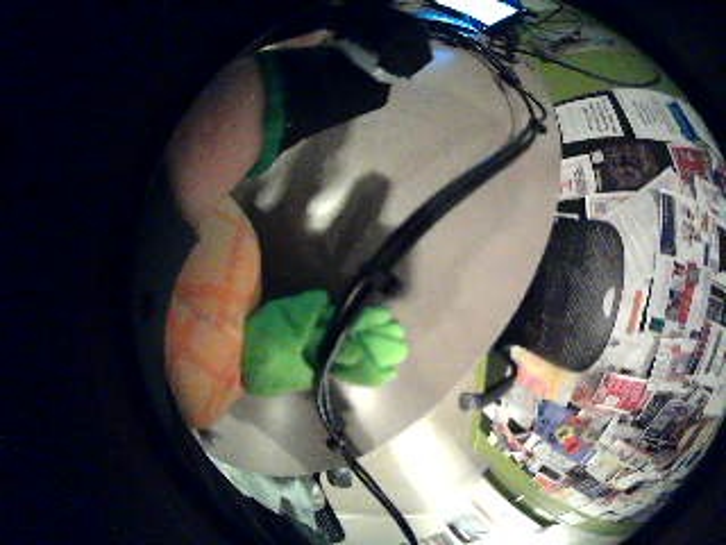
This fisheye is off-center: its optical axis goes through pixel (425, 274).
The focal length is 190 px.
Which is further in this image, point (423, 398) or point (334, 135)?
point (423, 398)

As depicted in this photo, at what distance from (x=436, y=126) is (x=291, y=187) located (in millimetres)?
96

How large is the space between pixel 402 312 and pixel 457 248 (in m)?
0.051

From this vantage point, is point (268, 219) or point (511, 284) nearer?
point (268, 219)

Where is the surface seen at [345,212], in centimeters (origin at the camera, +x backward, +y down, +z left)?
(-8.3, -3.1, 4.0)

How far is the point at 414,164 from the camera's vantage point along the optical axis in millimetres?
95

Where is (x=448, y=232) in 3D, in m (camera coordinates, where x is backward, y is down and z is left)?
(-0.110, -0.025, -0.013)

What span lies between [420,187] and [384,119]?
5.0 cm

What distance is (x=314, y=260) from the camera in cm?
7.9

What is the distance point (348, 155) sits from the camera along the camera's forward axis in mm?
78

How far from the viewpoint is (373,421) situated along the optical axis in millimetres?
104

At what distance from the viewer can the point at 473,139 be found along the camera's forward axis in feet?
0.361

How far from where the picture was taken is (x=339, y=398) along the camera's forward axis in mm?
92

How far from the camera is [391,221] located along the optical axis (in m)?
0.094

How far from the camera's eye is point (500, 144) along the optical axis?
4.80 inches

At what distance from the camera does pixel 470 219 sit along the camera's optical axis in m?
0.117

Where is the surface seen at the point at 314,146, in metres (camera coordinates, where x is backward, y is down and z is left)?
(-0.069, -0.066, 0.058)

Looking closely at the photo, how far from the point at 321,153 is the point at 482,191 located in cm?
10.4

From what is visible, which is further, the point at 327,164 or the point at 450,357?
the point at 450,357

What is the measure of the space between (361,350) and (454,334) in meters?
0.065

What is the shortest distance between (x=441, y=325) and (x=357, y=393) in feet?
0.234
